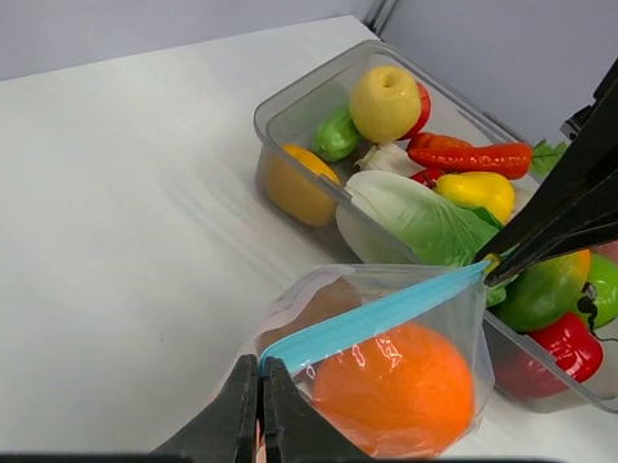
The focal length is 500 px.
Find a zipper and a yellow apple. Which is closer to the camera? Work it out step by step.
Zipper: at (372, 322), depth ≈ 17.7 cm
Yellow apple: at (385, 101), depth ≈ 50.3 cm
Compare the depths: 17.7 < 50.3
Answer: zipper
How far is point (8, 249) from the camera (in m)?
0.391
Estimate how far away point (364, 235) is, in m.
0.449
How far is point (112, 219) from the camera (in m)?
0.439
